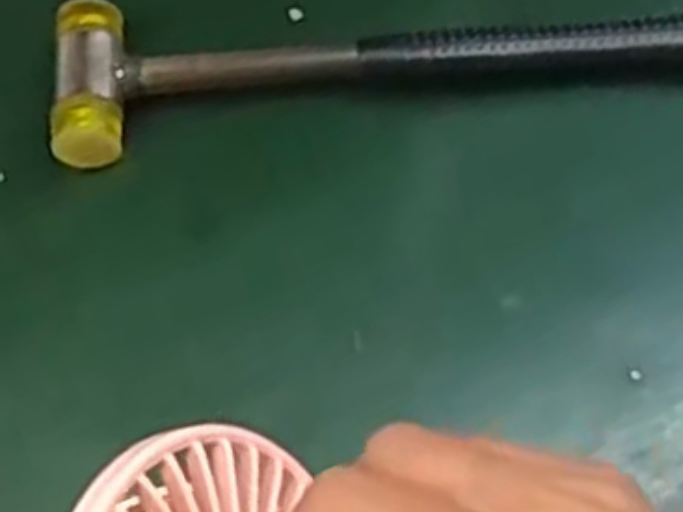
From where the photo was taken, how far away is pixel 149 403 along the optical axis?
0.38 m

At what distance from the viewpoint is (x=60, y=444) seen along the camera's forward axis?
374 mm

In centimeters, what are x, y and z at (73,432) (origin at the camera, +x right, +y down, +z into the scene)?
(-8.4, 5.5, 37.6)

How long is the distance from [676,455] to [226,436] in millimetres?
168

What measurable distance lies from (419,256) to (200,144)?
0.09 meters

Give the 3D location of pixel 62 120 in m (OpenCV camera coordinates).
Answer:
(-0.096, -0.047, 0.406)

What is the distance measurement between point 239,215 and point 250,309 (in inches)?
1.34

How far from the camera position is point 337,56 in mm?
415

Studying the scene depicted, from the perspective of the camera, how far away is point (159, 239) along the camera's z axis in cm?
40.5

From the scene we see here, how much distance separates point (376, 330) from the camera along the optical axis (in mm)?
392

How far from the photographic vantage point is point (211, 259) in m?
0.40

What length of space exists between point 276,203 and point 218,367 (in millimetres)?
60

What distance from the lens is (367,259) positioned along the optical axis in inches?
15.70

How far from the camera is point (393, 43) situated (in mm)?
418

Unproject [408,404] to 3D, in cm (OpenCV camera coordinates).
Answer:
(2.2, 4.8, 38.3)

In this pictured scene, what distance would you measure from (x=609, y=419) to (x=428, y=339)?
0.207 feet

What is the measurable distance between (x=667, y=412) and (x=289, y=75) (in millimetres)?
173

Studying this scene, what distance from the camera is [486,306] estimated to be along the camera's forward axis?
39.2 centimetres
